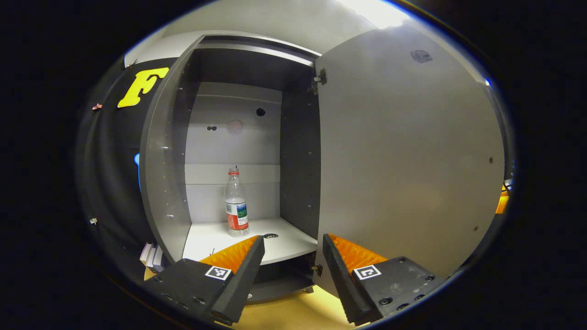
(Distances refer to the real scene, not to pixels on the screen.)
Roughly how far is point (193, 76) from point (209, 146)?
0.965ft

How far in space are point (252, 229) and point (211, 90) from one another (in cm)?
62.0

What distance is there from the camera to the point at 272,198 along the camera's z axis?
0.574 meters

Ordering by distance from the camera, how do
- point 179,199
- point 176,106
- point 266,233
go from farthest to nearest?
1. point 266,233
2. point 179,199
3. point 176,106

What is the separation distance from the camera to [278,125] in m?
0.585

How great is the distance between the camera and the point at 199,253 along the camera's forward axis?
248 mm

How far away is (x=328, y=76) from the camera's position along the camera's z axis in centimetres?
29.8

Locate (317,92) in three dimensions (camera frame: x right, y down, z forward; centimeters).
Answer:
(7.3, -23.7, 35.8)

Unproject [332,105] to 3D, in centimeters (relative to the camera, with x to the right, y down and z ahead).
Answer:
(9.4, -16.2, 30.1)

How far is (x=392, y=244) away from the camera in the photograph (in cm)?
17.3

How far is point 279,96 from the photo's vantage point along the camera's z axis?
57.9 cm

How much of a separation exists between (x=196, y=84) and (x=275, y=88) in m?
0.335

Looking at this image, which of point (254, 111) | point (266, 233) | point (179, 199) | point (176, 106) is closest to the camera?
point (176, 106)

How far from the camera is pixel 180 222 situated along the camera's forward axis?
0.965ft

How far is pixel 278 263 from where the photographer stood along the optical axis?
47.5 cm

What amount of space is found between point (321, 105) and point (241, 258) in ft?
1.225

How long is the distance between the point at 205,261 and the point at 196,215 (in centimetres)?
47.4

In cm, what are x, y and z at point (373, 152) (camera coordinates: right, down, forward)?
(14.1, -2.9, 22.2)

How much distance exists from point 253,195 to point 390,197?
1.527 ft

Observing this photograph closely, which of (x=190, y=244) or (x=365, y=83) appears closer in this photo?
(x=365, y=83)

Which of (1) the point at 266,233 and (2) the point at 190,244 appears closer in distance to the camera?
(2) the point at 190,244

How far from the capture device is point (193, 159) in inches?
17.20
